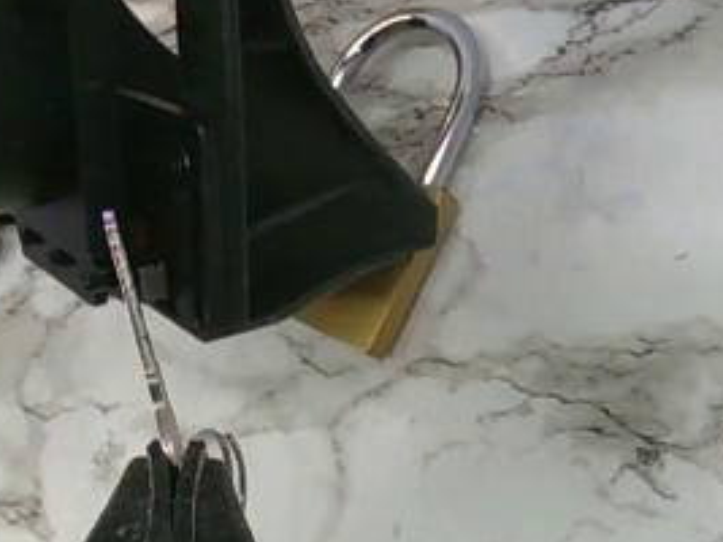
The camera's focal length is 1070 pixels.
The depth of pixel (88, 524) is 14.0 in.
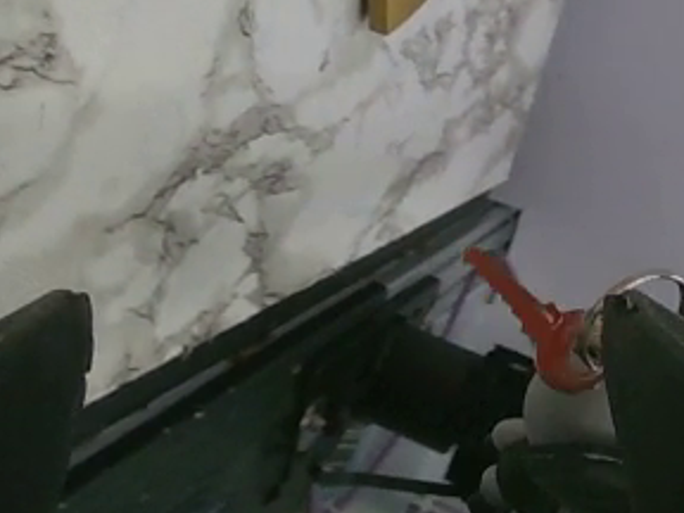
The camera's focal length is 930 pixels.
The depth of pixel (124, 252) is 11.2 in.
